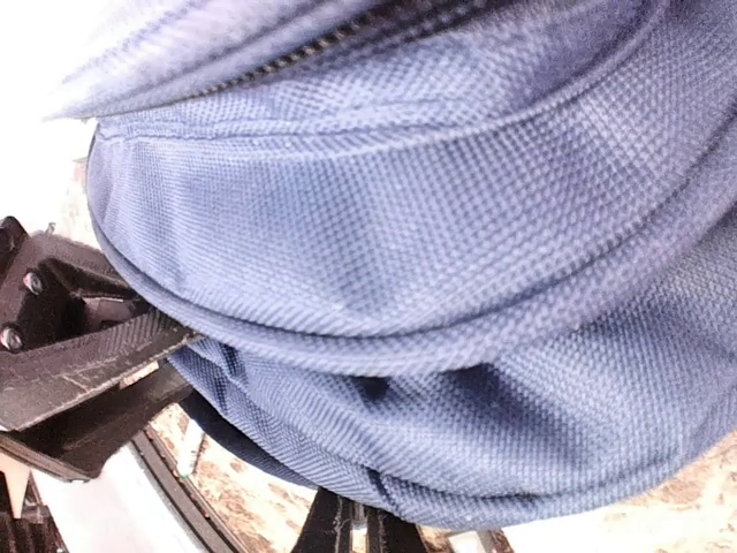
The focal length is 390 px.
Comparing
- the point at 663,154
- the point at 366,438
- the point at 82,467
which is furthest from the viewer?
the point at 82,467

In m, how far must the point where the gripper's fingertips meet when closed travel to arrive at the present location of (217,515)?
0.235

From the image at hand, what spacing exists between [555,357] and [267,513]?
0.243 meters

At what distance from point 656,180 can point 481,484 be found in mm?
56

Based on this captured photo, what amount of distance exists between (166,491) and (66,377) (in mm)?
284

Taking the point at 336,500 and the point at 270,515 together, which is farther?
the point at 270,515

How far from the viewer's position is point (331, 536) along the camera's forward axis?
6.2cm

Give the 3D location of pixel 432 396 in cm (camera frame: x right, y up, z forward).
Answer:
(1.2, -2.0, 6.2)

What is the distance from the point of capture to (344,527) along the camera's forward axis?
6.6 cm

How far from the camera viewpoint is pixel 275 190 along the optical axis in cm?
6.3

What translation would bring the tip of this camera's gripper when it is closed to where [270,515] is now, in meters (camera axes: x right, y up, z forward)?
(-0.059, -0.107, 0.133)

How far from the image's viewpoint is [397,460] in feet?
0.207

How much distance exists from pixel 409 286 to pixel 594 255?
27 mm

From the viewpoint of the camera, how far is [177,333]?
3.76 inches

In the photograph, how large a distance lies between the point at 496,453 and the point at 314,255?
4.3cm

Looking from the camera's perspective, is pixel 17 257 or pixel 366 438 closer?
pixel 366 438

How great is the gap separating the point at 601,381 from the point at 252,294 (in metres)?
0.058

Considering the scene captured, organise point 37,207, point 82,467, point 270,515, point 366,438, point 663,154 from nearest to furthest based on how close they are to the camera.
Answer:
point 663,154, point 366,438, point 82,467, point 270,515, point 37,207

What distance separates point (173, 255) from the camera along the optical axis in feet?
0.242

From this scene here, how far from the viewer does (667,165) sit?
0.145 ft

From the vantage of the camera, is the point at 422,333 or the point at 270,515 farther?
the point at 270,515

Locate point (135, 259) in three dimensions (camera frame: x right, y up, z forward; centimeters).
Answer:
(-5.2, 0.4, 8.2)

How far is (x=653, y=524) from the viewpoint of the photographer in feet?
0.386

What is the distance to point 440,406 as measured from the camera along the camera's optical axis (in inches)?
2.39

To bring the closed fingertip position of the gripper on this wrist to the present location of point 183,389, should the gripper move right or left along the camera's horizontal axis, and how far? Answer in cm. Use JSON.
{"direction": "left", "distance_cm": 5.1}

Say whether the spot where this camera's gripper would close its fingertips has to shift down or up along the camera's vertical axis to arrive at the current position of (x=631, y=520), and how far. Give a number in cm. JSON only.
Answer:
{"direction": "down", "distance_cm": 5.7}

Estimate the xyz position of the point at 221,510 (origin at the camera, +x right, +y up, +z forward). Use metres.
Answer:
(-0.103, -0.177, 0.251)
